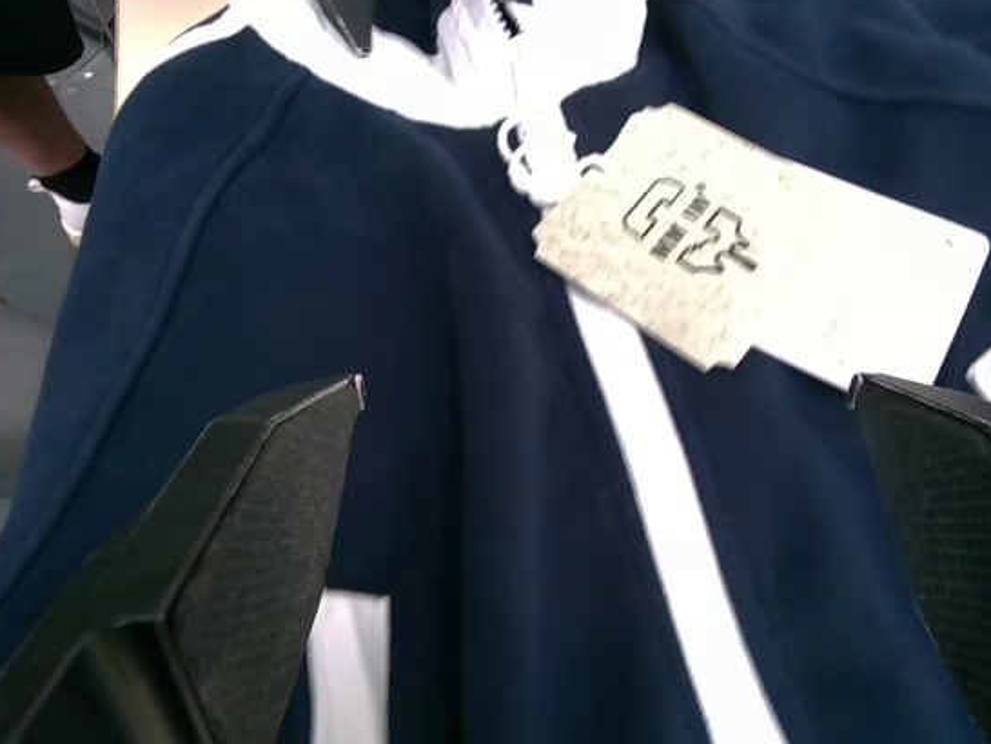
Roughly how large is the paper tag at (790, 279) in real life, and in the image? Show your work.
Physical size ≈ 10.3 cm
Edge pixels: (574, 189), (947, 345)
Size in pixels = sqrt((947 - 574)^2 + (345 - 189)^2) = 404 px
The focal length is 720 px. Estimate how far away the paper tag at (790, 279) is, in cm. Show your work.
Depth = focal length * physical size / size in pixels = 720 * 10.3 / 404 = 18.4 cm
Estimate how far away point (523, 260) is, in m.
0.186
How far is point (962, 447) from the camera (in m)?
0.076
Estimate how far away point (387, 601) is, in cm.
14.0
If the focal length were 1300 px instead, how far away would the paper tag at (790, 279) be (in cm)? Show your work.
Depth = focal length * physical size / size in pixels = 1300 * 10.3 / 404 = 33.1 cm
